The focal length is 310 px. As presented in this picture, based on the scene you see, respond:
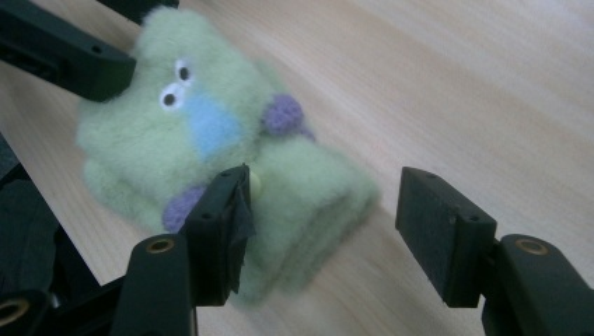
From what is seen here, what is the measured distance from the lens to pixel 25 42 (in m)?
0.098

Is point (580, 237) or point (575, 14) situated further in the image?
point (575, 14)

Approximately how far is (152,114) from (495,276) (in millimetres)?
118

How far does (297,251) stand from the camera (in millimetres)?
97

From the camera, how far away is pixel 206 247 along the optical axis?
6.3 cm

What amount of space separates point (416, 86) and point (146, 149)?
120 mm

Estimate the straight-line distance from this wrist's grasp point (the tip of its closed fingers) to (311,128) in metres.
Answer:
0.043

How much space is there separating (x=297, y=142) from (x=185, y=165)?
0.034 m

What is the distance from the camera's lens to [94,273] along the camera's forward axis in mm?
145

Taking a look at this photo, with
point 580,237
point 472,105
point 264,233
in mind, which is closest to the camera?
point 264,233

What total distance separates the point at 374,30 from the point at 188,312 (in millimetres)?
155

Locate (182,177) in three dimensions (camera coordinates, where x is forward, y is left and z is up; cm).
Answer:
(8.9, 3.3, -0.3)

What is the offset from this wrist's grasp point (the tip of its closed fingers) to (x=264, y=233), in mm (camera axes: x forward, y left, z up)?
(-24, 18, -12)

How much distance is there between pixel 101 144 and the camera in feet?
0.383

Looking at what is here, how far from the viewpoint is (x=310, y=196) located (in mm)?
89

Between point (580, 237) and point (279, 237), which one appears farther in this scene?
point (580, 237)

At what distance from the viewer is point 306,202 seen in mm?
91

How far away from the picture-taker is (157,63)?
0.115 m

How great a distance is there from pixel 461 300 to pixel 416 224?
2.1 cm

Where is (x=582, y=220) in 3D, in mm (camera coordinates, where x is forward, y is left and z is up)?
(114, -108, -20)

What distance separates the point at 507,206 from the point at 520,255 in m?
0.072

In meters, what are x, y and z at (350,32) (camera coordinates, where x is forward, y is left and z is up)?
(0.158, -0.028, 0.070)

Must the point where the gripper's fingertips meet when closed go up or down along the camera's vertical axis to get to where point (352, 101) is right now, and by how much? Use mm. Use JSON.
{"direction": "up", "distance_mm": 38}

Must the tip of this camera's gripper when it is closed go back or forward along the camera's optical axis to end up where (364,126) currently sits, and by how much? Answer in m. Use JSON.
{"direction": "forward", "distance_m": 0.029}

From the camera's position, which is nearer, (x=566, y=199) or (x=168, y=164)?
(x=168, y=164)

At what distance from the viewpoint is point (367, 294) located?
0.396 ft

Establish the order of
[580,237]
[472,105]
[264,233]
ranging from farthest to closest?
[472,105] → [580,237] → [264,233]
